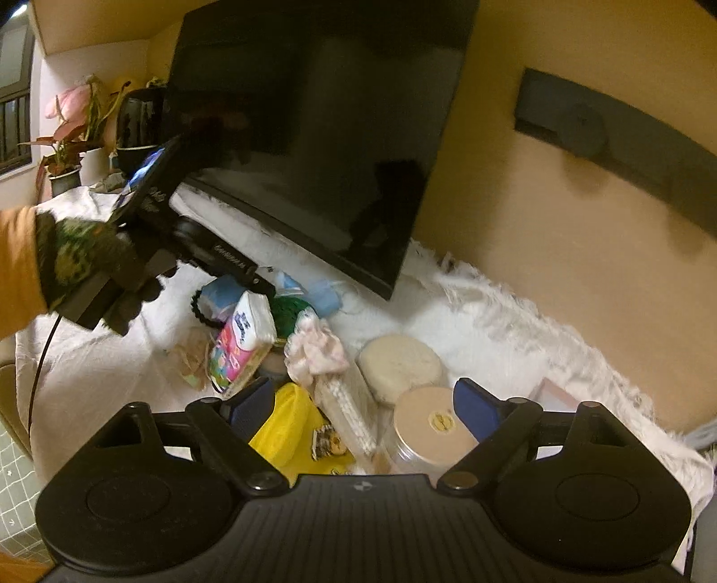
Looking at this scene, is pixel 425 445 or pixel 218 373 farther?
pixel 218 373

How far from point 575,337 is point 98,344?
569 millimetres

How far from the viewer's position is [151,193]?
0.23 m

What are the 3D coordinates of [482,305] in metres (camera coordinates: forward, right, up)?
(0.373, 0.141, -0.001)

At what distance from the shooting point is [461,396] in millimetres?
122

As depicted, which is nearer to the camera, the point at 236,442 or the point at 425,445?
the point at 236,442

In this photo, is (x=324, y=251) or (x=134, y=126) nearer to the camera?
(x=324, y=251)

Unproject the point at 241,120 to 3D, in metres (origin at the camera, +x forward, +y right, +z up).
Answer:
(0.421, -0.180, 0.274)

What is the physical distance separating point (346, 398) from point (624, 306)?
1.090 feet

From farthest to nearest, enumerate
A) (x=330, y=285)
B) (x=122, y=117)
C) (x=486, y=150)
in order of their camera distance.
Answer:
1. (x=122, y=117)
2. (x=330, y=285)
3. (x=486, y=150)

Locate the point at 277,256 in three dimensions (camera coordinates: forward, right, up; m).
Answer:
(0.479, -0.125, 0.070)

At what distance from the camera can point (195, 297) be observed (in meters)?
0.36

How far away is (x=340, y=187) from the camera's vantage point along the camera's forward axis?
0.36m

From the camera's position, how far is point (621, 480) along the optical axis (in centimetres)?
4.4

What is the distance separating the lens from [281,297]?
33.4 cm

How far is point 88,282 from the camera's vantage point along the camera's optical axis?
199 mm

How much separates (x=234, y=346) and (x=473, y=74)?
1.327 feet

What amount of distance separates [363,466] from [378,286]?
0.19 meters

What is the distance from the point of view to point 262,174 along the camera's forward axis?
1.419ft

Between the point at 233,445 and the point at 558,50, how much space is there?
43.4cm

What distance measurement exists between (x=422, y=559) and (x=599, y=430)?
0.07 m

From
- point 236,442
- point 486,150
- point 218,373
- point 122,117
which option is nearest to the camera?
point 236,442

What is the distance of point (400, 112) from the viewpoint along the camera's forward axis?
291 millimetres
